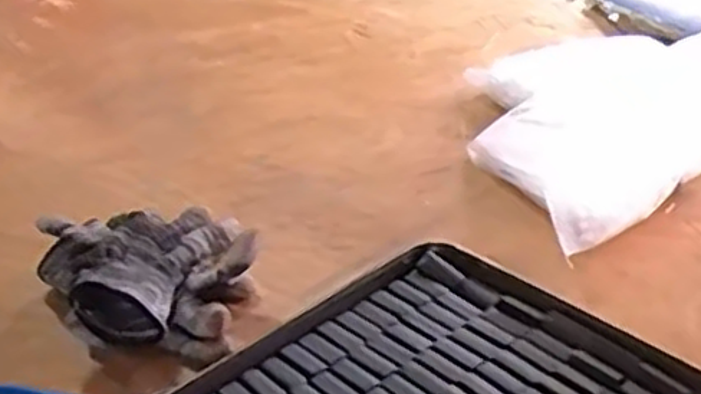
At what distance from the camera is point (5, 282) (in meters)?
0.675

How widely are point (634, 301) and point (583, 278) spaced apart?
36mm

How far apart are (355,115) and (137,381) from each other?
0.399 m

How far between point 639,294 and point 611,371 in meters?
0.110

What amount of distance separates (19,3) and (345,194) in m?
0.677

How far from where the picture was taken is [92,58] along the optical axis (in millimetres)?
1012

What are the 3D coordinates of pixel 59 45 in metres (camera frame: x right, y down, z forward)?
(-0.333, -0.173, 1.043)

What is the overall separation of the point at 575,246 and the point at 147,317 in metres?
0.295

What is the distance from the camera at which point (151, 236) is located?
64.3cm

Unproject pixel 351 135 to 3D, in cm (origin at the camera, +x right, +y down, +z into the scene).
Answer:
(0.0, -5.7, 85.4)

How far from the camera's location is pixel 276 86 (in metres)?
0.992

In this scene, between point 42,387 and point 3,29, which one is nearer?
point 42,387

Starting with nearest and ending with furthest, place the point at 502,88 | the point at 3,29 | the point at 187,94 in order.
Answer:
the point at 502,88
the point at 187,94
the point at 3,29

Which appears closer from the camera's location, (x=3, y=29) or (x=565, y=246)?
(x=565, y=246)

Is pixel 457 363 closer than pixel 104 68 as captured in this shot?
Yes

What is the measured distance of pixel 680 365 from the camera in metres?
0.534

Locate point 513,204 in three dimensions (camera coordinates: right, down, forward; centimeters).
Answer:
(12.9, 0.6, 72.6)

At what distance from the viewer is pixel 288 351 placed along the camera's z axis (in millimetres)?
568

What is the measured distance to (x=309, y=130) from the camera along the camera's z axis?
2.890 ft

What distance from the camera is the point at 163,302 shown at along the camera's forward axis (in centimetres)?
58.9

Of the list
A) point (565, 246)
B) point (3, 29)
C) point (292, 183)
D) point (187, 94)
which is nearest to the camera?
point (565, 246)

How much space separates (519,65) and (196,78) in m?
0.351

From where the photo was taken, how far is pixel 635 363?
53.7 centimetres
